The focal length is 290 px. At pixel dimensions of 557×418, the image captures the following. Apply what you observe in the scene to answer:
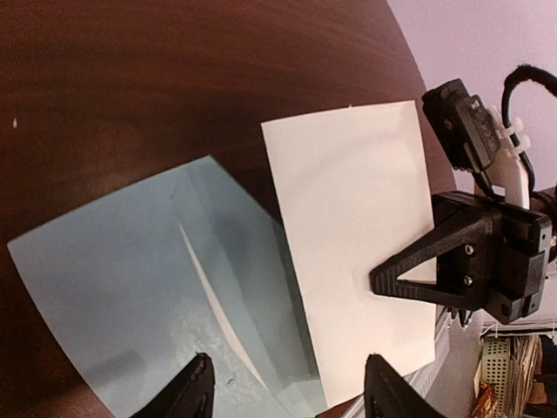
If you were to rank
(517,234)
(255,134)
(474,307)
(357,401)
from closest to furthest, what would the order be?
(517,234) → (474,307) → (255,134) → (357,401)

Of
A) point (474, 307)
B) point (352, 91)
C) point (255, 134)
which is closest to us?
point (474, 307)

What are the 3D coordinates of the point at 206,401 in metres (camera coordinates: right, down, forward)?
(-0.027, 0.061, 0.083)

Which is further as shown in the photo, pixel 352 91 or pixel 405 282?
pixel 352 91

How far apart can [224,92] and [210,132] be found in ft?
0.124

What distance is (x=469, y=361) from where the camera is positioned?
0.543 meters

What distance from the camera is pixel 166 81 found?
0.551ft

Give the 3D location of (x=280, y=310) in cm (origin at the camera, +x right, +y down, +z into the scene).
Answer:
(-0.4, 6.5, 19.9)

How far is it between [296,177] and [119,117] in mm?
108

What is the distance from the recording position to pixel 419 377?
34.2 cm

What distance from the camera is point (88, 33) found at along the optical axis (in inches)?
5.13

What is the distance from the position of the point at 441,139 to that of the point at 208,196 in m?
0.152

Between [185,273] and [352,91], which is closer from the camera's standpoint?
[185,273]

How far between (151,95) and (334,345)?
193 mm

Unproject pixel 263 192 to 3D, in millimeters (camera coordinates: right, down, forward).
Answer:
(-16, -18, 209)

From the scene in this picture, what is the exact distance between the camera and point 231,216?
18.7 cm

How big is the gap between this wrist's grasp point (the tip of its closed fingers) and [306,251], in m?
0.074

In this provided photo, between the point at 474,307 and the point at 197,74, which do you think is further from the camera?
the point at 197,74

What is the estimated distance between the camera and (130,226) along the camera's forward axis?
14.2cm

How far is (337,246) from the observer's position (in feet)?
0.524

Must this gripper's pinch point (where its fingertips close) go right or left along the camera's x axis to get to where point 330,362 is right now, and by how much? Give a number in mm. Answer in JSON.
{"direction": "right", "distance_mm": 27}

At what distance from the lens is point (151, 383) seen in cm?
13.1

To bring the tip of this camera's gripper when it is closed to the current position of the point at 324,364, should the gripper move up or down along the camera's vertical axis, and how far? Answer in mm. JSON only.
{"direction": "down", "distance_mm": 40}

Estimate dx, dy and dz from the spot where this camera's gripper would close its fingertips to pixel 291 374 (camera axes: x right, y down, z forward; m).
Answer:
(0.003, 0.063, 0.103)

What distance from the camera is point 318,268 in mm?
160

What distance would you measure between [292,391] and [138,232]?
0.157 m

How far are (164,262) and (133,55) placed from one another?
13.3cm
